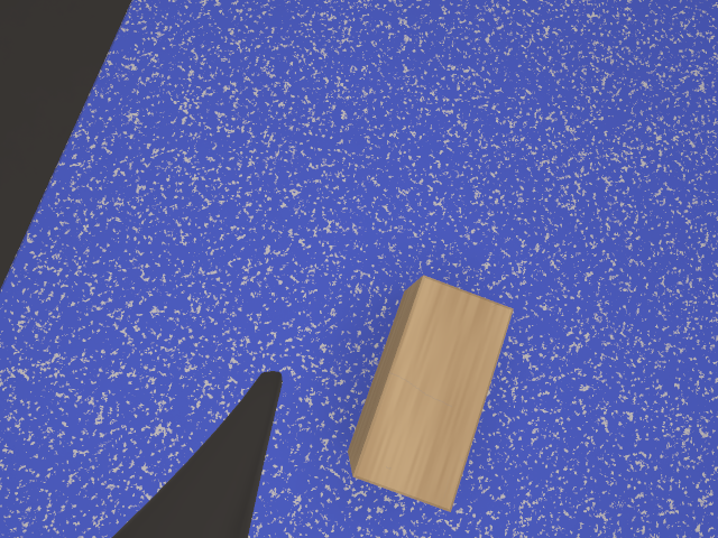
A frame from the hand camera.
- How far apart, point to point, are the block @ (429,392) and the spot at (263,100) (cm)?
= 16.8
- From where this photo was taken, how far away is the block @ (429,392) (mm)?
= 193
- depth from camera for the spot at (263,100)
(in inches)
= 10.4
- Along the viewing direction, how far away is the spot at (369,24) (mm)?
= 276
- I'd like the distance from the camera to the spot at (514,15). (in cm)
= 28.2
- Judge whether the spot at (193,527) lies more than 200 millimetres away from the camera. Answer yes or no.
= no
